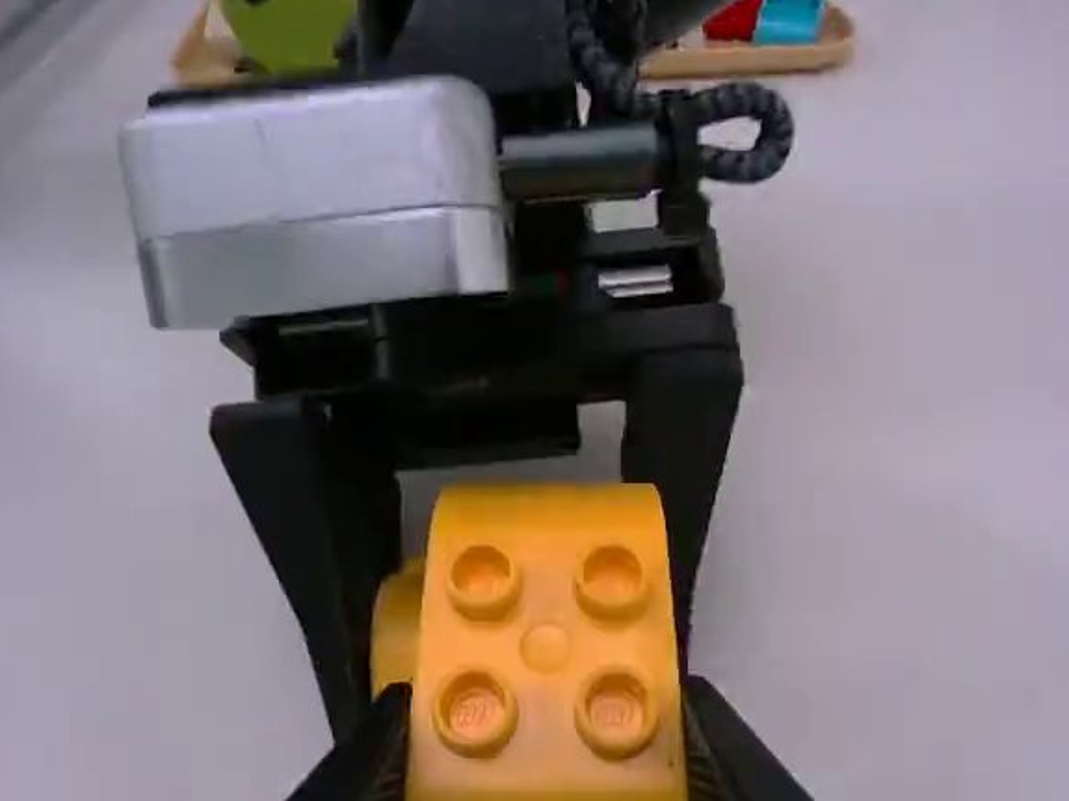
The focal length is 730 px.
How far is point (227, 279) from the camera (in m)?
0.08
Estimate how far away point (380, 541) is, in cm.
17.0
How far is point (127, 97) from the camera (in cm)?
39.4
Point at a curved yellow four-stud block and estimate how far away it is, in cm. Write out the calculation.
Pixel: (547, 694)
Endpoints: (412, 697), (679, 683)
Apparent size = sqrt((679 - 412)**2 + (697 - 683)**2) = 267 px
True size ~ 3.1 cm
Distance = focal length * true size / apparent size = 730 * 3.1 / 267 = 8.5 cm
